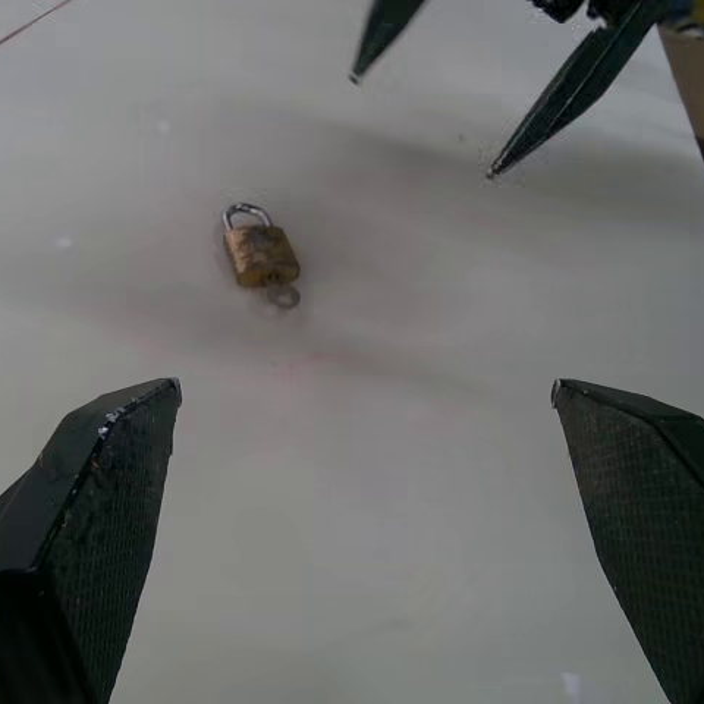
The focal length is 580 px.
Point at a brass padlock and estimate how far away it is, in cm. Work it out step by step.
Pixel: (260, 250)
Edges: (233, 265), (291, 246)
Size in the image = sqrt((291 - 233)^2 + (265 - 246)^2) = 61 px
True size ≈ 2.3 cm
Depth = focal length * true size / size in the image = 580 * 2.3 / 61 = 21.9 cm
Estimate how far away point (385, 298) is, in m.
0.215
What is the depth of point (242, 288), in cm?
20.5
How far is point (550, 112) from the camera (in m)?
0.164
